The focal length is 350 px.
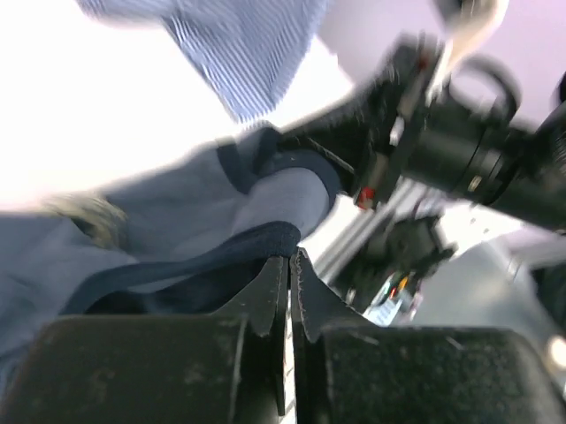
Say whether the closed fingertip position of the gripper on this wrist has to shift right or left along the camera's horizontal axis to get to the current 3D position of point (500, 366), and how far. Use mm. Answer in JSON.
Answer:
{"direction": "right", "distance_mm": 18}

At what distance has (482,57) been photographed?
57.5 centimetres

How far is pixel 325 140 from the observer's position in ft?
0.827

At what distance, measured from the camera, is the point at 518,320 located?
693 millimetres

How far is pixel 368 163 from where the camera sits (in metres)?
0.226

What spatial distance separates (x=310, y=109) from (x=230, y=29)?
19.1 cm

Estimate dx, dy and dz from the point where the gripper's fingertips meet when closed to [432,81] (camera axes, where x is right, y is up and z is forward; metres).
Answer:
(0.077, 0.089, 0.034)

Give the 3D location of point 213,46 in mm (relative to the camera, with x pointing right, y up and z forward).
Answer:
(-123, 277, 571)

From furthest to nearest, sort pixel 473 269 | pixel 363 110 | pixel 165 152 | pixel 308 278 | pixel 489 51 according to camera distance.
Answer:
pixel 473 269 → pixel 489 51 → pixel 165 152 → pixel 363 110 → pixel 308 278

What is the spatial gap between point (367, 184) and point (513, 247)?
2.324 ft

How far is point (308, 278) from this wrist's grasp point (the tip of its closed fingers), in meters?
0.043

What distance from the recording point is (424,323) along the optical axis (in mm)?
579

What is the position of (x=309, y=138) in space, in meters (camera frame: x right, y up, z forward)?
(0.016, 0.055, 0.258)

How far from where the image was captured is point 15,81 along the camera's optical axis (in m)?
0.426

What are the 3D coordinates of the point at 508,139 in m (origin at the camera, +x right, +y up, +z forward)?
(0.130, 0.043, 0.200)

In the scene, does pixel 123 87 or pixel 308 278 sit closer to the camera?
pixel 308 278

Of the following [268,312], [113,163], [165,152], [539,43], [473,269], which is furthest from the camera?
[473,269]

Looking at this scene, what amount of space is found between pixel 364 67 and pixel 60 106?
0.551 metres

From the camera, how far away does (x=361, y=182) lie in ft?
0.782

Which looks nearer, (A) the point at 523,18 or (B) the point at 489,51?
(A) the point at 523,18

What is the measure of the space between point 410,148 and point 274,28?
1.352 feet

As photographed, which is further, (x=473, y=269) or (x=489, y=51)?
(x=473, y=269)

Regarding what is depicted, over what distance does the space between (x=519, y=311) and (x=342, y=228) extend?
0.444m

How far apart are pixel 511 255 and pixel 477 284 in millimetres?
156

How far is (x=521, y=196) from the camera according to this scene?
0.657 feet

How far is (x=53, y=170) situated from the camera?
0.410 meters

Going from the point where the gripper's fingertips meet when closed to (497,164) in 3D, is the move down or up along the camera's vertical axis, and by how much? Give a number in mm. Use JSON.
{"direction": "up", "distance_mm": 47}
